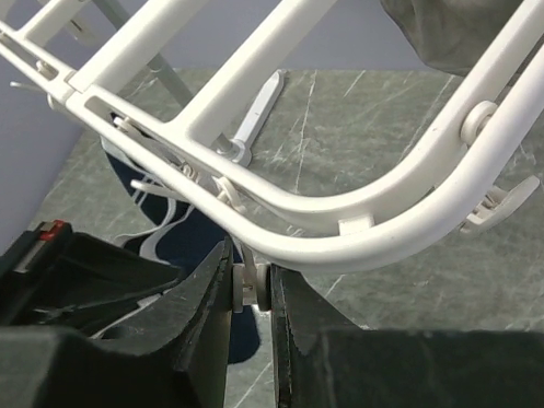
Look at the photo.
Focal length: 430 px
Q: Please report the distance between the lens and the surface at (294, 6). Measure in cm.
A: 16.8
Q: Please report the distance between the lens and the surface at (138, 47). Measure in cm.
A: 21.2
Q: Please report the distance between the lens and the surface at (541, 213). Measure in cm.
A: 53.8
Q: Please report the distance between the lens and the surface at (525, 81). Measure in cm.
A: 10.6
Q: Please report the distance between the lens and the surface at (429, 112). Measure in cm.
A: 66.4
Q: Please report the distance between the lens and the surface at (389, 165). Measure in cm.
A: 65.0
